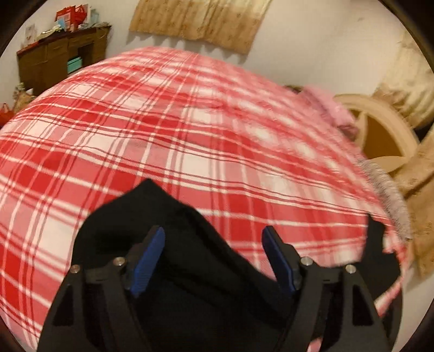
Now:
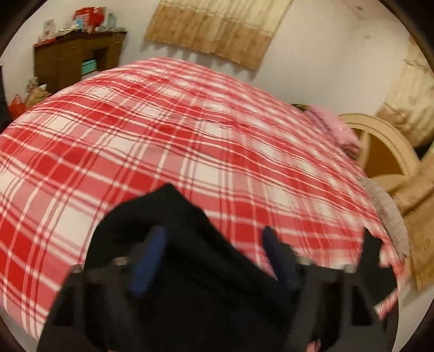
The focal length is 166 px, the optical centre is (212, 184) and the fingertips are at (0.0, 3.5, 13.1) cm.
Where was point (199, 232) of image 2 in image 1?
[192, 233]
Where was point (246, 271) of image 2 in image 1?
[243, 276]
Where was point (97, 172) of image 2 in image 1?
[76, 177]
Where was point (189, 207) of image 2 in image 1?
[178, 205]
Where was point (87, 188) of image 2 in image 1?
[66, 196]
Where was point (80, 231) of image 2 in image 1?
[62, 243]
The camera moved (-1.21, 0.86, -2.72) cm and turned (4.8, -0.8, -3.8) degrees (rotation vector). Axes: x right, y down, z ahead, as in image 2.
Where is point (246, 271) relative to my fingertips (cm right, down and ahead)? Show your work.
Match in image 1: (243, 276)
Lens distortion: large, but it mostly cancels out here
Corrected for the turn = (243, 276) rotated by (-4.8, 0.8, 3.8) degrees = (240, 297)
Parallax in y = 297 - 271 = 26 px
Pixels from centre = 297 - 184 = 113 px
Depth = (focal length * move down - pixels from centre * move ahead) / parallax = (166 * 0.86 - 113 * (-2.72)) / 26 = (142.76 - (-307.36)) / 26 = 450.12 / 26 = 17.3 cm
Right of the camera ≈ 4.1 cm
Down from the camera ≈ 10.3 cm
Offset = (right, down, depth) - fingertips = (4.1, 10.3, 17.3) - (0.0, 3.5, 13.1) = (4.1, 6.8, 4.2) cm
Between the fingers? no
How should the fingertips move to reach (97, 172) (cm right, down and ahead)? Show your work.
Match in image 1: (76, 177)
Lens distortion: too large to triangulate
Estimated depth ≈ 19.3 cm
Right of the camera ≈ -16.0 cm
Down from the camera ≈ -1.6 cm
Offset = (right, down, depth) - fingertips = (-16.0, -1.6, 19.3) - (0.0, 3.5, 13.1) = (-16.0, -5.1, 6.2) cm
Between the fingers? no
